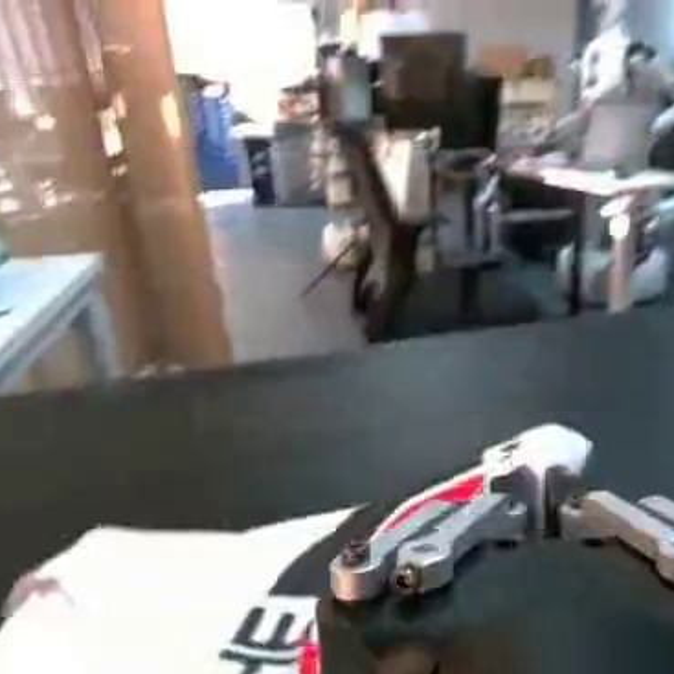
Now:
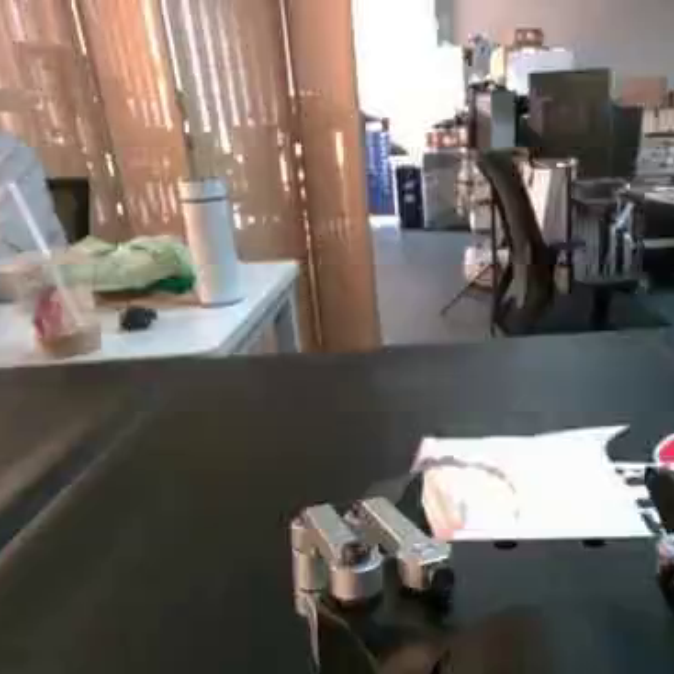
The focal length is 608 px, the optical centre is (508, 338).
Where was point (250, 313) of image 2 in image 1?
[20, 328]
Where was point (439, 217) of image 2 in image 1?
[295, 192]
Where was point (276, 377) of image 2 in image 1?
[38, 425]
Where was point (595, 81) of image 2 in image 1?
[451, 47]
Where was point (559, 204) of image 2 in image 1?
[420, 179]
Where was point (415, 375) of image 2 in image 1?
[234, 407]
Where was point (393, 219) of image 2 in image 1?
[245, 194]
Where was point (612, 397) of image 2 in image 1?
[477, 421]
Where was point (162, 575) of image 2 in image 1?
out of view
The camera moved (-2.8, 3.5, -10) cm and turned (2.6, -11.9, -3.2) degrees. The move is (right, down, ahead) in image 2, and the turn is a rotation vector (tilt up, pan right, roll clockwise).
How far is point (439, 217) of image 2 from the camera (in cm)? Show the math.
Same point in image 1: (295, 192)
Lens distortion: small
With the camera's turn undone = (295, 192) rotated by (-2.6, 11.9, 3.2) degrees = (437, 220)
Disparity in y = 220 - 217 = 3 px, too small to triangulate
Depth by eye ≈ 607.8 cm
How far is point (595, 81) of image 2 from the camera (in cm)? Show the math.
Same point in image 1: (451, 47)
Lens distortion: small
With the camera's turn undone = (451, 47) rotated by (-2.6, 11.9, 3.2) degrees = (593, 80)
Disparity in x = 593 - 595 = -2 px, too small to triangulate
Depth by eye ≈ 235.2 cm
